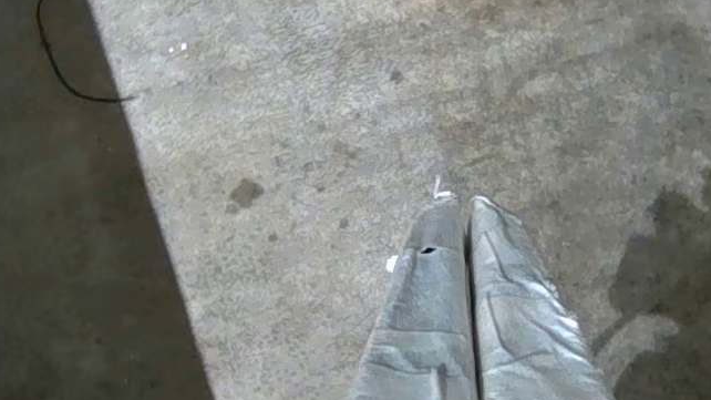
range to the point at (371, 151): 52.3 cm
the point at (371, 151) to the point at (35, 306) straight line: 28.2 cm
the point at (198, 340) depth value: 54.4 cm
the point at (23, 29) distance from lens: 54.2 cm
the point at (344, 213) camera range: 52.7 cm
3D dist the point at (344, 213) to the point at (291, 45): 12.5 cm
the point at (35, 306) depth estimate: 55.4 cm
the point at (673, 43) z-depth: 49.7 cm
